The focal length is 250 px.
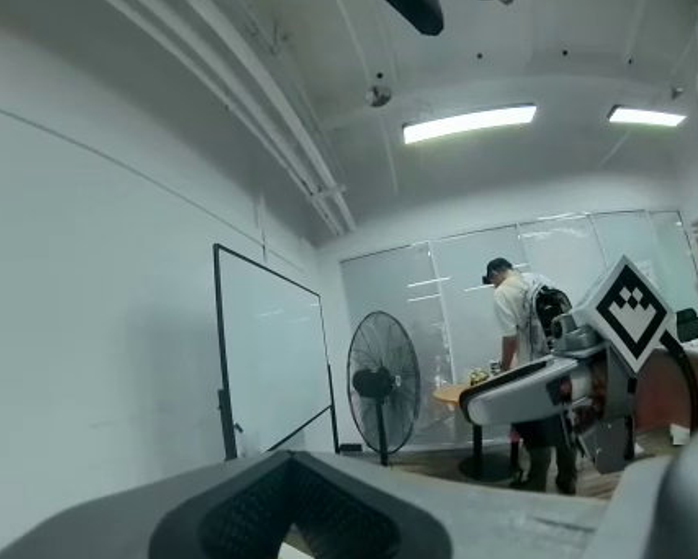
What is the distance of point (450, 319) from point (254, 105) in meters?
2.50

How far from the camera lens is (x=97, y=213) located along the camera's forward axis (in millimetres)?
633

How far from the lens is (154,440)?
59.5 centimetres

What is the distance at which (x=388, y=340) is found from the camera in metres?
1.34

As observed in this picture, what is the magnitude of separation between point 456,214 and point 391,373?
7.258ft

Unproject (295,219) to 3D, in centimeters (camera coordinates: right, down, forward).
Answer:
(-57.9, -67.8, 273.1)

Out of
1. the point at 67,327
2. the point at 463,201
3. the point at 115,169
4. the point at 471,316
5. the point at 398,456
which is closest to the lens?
the point at 67,327

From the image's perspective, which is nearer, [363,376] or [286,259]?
[363,376]

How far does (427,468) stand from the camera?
185.2cm

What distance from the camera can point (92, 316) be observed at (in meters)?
0.53

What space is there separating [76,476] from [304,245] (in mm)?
2714

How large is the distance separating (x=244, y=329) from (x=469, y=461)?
2312mm

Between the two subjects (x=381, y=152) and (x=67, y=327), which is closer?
(x=67, y=327)

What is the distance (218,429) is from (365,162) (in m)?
3.29

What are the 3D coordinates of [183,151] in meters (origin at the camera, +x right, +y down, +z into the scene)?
(-0.925, -0.822, 1.225)

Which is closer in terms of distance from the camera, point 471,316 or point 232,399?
point 232,399

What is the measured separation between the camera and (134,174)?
84.5 centimetres

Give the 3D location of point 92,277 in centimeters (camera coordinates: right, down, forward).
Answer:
(-86.0, -5.4, 56.8)

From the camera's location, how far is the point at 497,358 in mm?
2392

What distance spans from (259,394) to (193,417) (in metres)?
0.33

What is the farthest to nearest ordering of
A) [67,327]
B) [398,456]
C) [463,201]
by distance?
[463,201] > [398,456] > [67,327]

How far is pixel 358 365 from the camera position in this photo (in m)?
1.34

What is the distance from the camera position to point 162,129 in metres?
1.08
